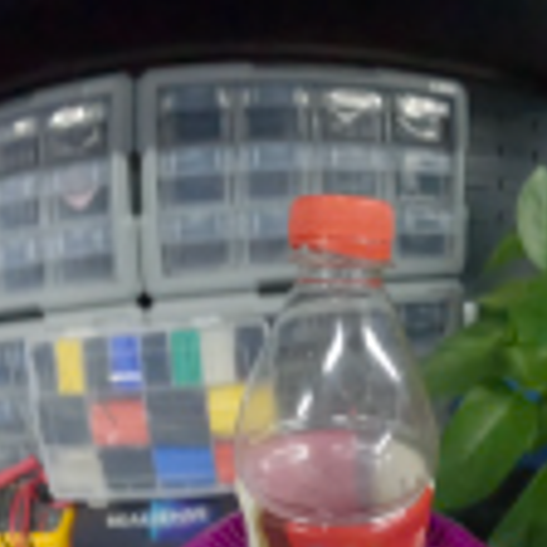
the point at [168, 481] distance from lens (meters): 0.29
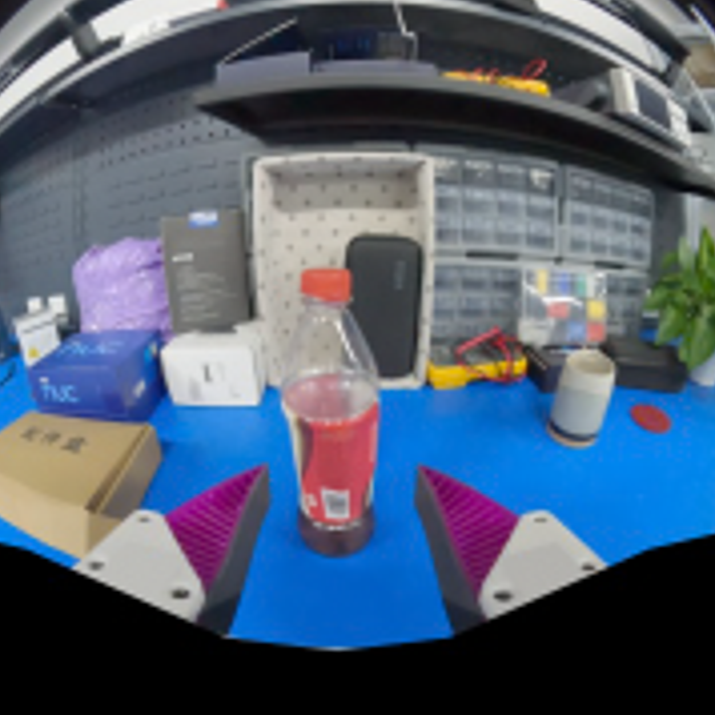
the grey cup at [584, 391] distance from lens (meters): 0.35
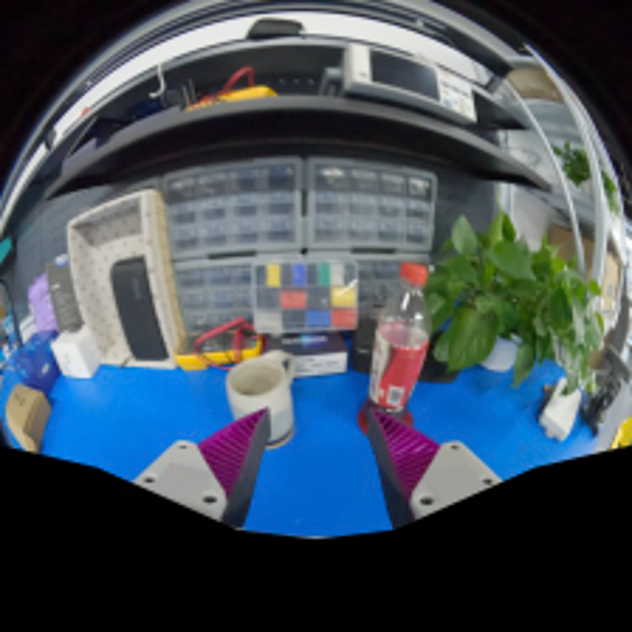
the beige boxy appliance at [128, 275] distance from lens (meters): 0.34
